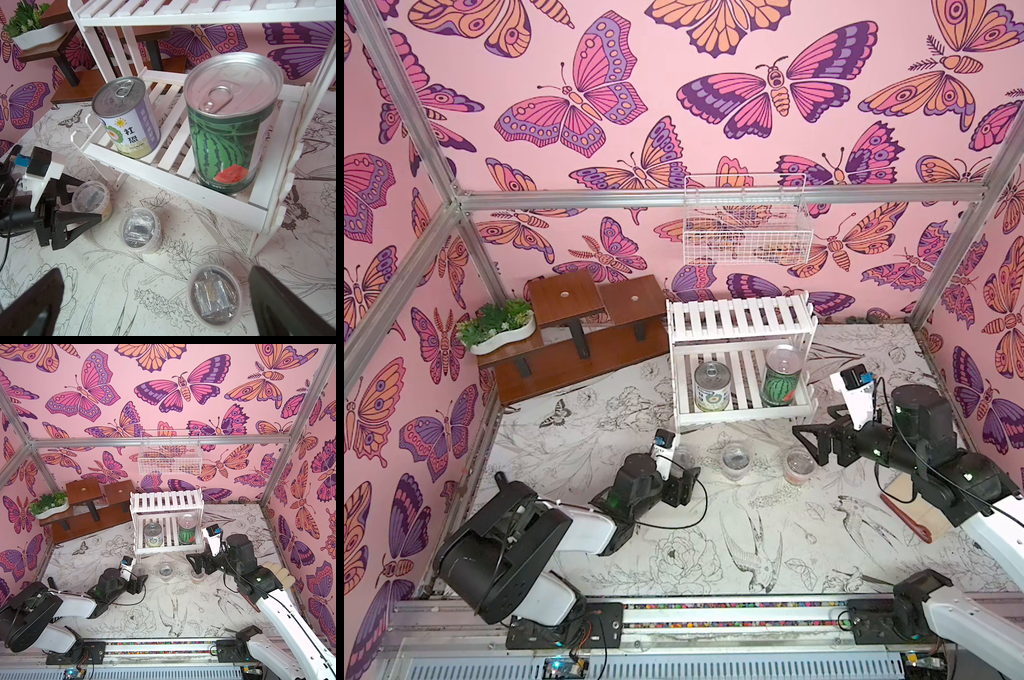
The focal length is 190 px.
tcp to the yellow-orange cup @ column 91, row 198 along the approach axis, how far
1: 0.414 m 2: 0.252 m
-> 2: 0.252 m
left or right of the gripper, the yellow-orange cup @ column 91, row 198?
1: left 2: right
-> 1: left
